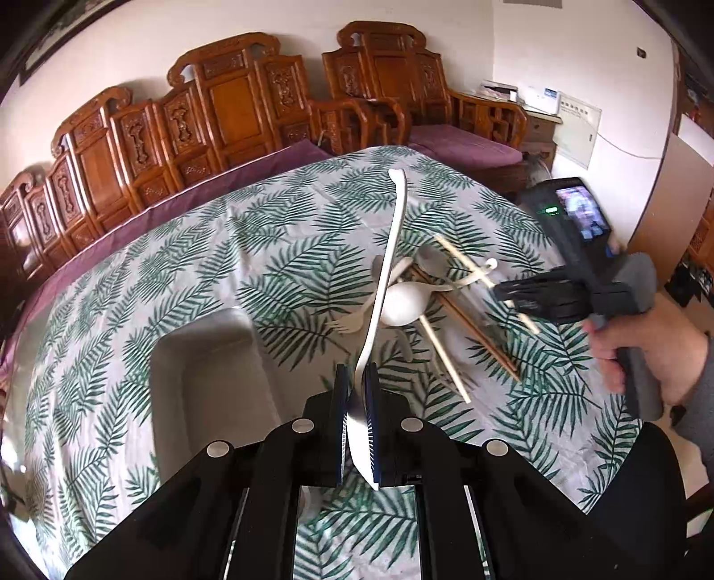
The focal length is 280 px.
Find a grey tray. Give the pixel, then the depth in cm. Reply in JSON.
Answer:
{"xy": [201, 357], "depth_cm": 26.8}

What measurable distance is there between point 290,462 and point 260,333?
0.819 ft

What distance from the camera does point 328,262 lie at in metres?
0.365

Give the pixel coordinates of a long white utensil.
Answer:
(388, 250)

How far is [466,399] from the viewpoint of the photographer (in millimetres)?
230

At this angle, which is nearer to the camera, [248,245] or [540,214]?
[540,214]

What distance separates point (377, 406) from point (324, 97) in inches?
56.14

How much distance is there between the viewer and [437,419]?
0.728 ft

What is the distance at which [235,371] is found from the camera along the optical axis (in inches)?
10.27

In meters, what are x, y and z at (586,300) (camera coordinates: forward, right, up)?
(0.140, 0.158, 0.002)

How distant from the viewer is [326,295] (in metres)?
0.328

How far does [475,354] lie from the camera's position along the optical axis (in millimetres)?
259

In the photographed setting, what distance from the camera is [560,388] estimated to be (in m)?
0.219

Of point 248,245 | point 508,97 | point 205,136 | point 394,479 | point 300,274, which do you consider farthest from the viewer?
point 508,97

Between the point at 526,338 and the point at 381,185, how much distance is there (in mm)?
394

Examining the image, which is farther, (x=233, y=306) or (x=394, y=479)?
(x=233, y=306)

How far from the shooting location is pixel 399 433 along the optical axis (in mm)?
76

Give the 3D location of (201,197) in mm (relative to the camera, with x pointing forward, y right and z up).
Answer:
(846, -577, 394)

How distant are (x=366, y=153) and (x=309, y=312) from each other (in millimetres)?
521
